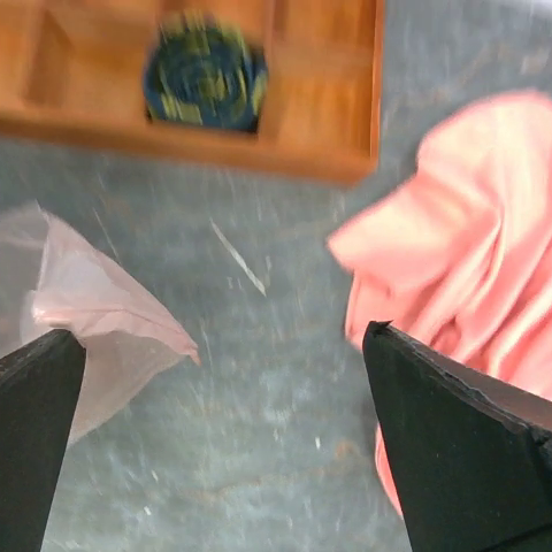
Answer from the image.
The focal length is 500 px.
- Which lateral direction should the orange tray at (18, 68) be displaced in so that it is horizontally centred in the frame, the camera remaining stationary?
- Right.
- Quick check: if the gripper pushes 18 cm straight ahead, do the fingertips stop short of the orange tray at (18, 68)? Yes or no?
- Yes.
